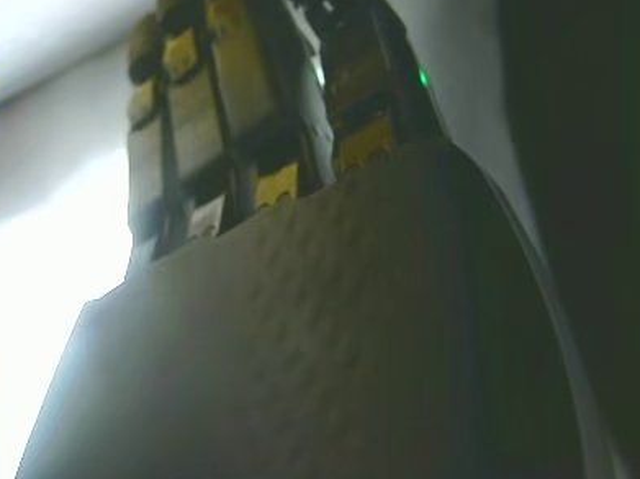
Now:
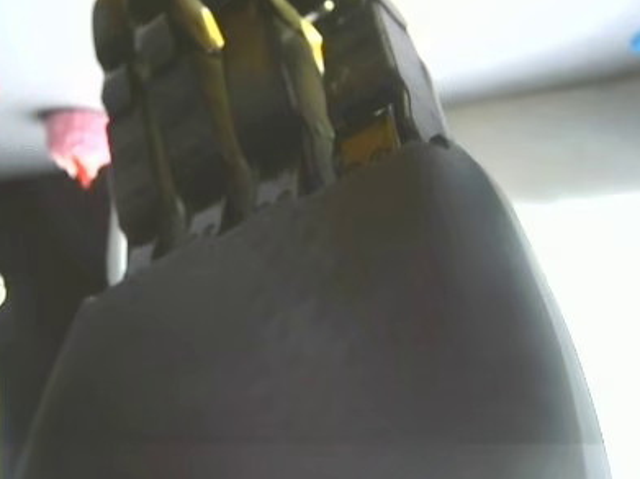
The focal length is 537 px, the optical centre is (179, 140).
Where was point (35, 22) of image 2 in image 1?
out of view
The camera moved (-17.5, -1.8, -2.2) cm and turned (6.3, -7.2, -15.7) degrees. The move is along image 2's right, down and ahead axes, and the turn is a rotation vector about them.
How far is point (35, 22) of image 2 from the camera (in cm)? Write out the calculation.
In image 1: out of view, so can't triangulate
Depth by eye ≈ 35.1 cm
